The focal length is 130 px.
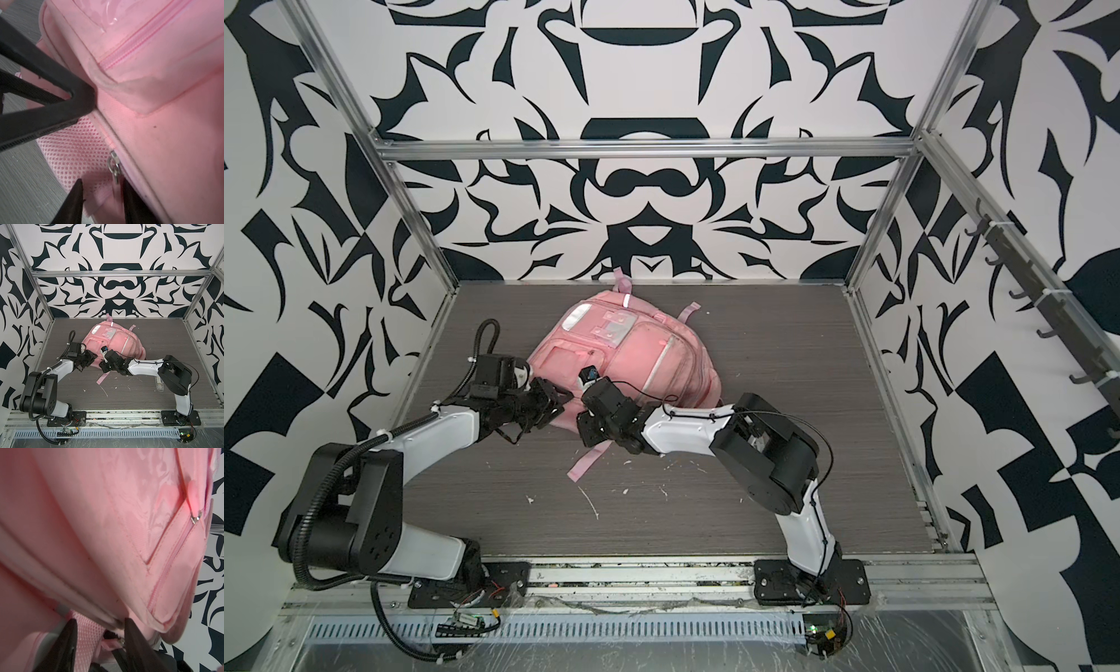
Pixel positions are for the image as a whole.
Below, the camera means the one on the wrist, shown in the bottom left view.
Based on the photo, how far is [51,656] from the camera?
0.196 feet

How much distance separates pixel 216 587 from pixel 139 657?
81.7 cm

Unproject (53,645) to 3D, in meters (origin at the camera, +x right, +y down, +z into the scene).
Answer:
(-0.031, 0.043, 0.066)

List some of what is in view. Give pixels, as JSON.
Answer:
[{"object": "pink mesh side panel", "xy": [86, 637]}]

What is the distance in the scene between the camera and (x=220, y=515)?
665mm

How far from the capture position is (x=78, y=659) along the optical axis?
9.5 centimetres

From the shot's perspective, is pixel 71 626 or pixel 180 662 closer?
pixel 71 626

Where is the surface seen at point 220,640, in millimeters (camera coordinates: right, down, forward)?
(493, 346, 646)

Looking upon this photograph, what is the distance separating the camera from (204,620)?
0.690 m

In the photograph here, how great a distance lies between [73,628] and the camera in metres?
0.082

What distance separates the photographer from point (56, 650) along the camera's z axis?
63mm

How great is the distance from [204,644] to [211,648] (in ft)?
0.090

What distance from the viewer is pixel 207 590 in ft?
2.335

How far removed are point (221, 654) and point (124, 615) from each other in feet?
2.607

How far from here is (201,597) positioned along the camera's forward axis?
71.9 cm

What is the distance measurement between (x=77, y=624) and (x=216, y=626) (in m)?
0.808

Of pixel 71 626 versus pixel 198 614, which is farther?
pixel 198 614
